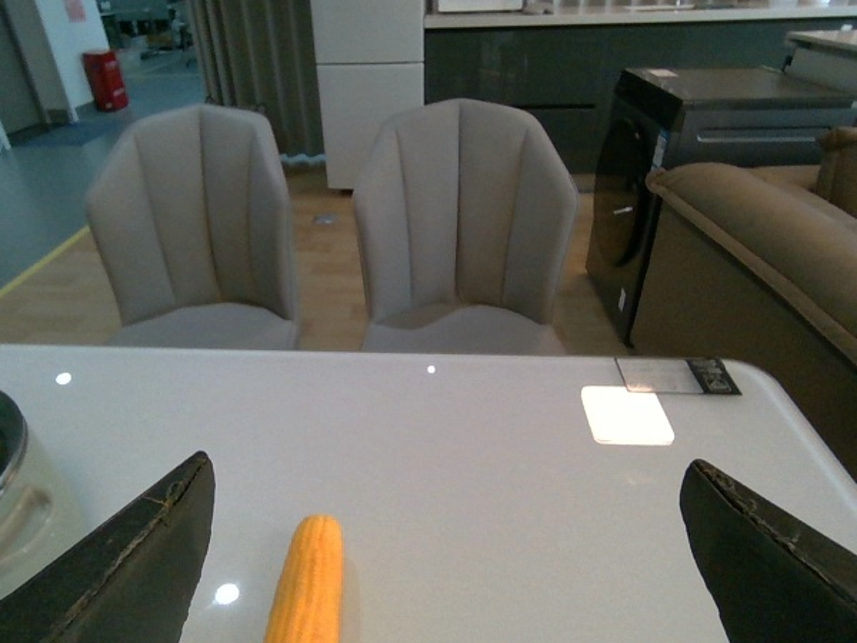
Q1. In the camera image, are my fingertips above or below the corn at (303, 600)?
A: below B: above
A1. B

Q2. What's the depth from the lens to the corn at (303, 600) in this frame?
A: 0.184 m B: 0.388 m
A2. B

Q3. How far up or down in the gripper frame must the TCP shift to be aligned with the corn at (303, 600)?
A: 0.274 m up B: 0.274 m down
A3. B

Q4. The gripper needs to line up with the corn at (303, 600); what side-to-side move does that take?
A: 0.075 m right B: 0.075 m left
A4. B

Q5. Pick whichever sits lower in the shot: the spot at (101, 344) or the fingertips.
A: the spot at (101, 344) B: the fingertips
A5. B

